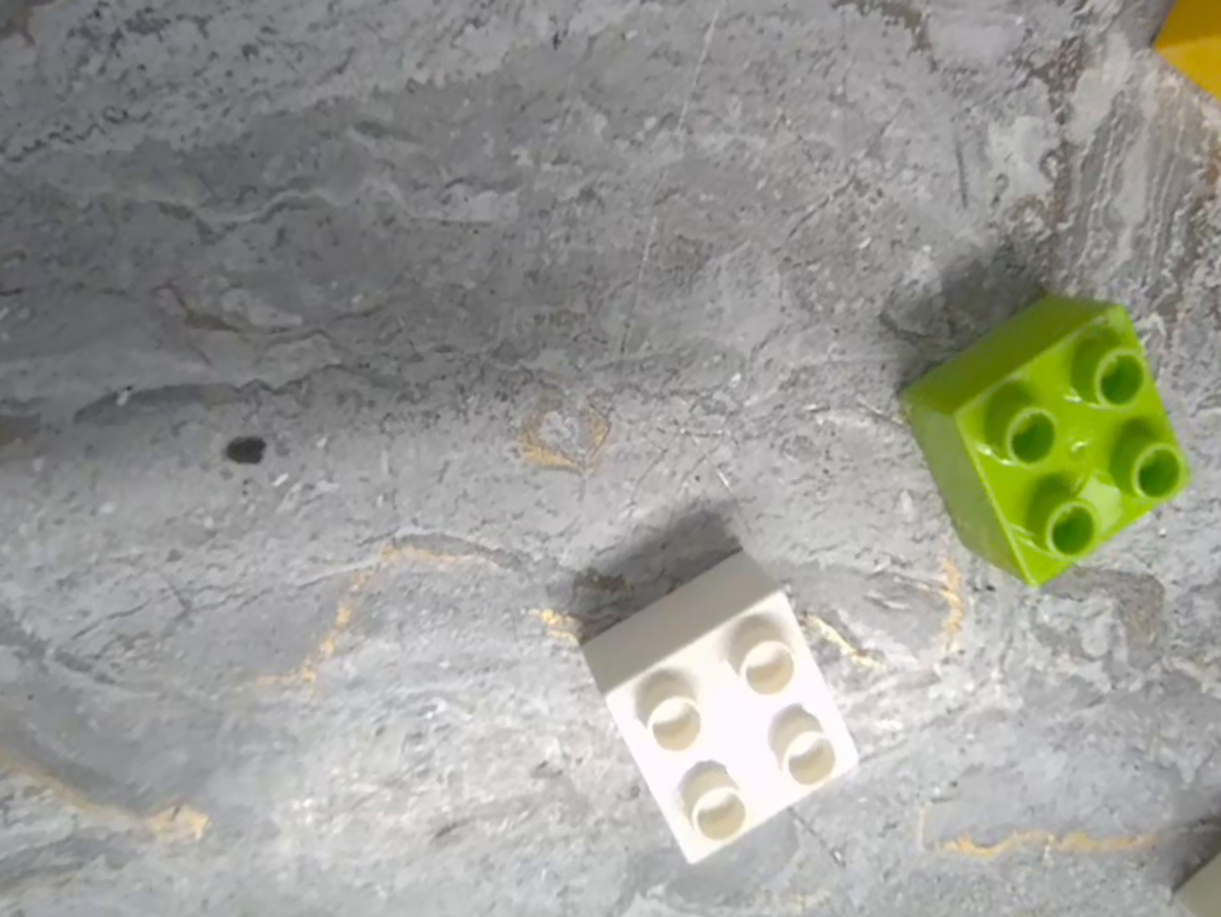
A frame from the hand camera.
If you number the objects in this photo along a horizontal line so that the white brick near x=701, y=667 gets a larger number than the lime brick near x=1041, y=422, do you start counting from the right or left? right
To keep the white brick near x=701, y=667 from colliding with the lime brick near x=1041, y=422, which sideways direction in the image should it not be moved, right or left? right
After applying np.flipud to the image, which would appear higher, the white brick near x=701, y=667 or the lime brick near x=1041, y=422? the white brick
